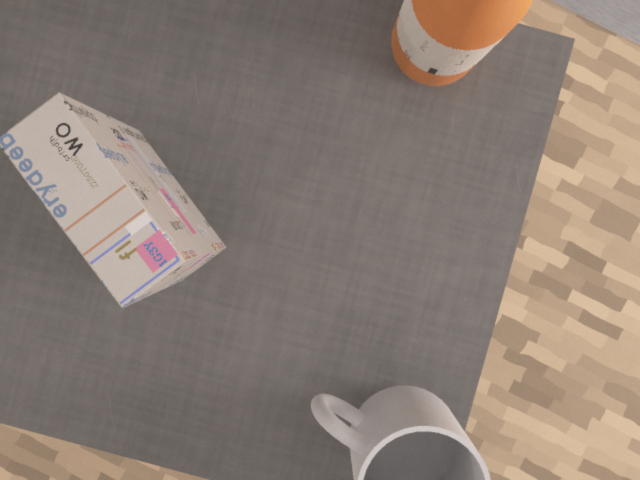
1. More than 200 mm between the camera and the box at (111,197)? Answer yes or no.
Yes
2. So how far away from us is the mug at (407,450) in this picture? I need it in mm.
539
3. Which lies at the greater depth: the point at (570,31) or the point at (435,19)?
point at (570,31)
4. The point at (406,453) is how far from the camera? I need it in mm.
539
5. What's the depth to the point at (233,136)? I need it in mm.
537
